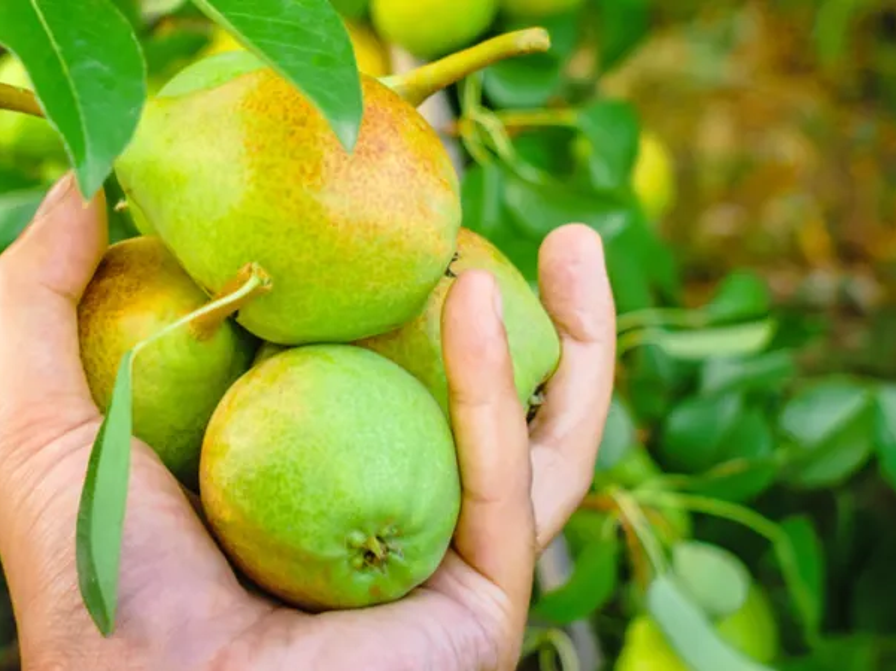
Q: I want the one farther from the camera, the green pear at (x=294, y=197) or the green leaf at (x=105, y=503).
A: The green pear.
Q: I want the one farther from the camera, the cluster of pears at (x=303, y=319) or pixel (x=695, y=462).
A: Pixel (x=695, y=462).
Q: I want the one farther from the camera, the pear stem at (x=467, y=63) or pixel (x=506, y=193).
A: Pixel (x=506, y=193).
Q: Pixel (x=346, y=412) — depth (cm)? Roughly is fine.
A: 32 cm.
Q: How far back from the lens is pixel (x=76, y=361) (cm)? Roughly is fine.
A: 35 cm.
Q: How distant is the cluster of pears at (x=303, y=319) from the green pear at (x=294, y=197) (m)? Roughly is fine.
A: 0.03 m.
